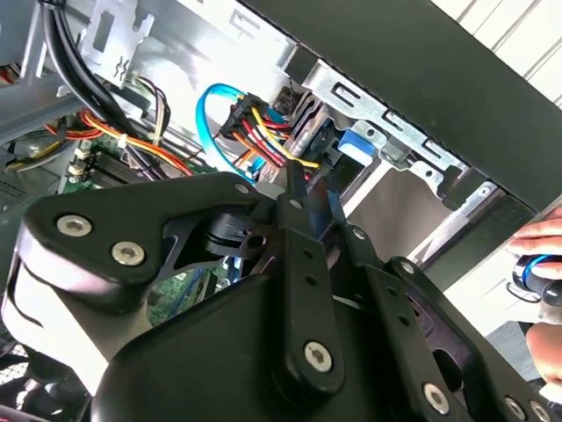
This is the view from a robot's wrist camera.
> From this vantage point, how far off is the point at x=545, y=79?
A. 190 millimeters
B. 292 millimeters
B
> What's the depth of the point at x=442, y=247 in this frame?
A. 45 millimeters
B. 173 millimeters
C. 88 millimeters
B
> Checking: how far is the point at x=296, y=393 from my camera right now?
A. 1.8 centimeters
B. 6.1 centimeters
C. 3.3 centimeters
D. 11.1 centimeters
B
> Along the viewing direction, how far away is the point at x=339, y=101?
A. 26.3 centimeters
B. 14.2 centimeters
B
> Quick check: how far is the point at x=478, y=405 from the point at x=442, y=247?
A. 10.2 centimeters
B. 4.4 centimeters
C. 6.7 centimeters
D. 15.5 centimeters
A
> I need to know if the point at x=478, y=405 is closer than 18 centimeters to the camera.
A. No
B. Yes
B
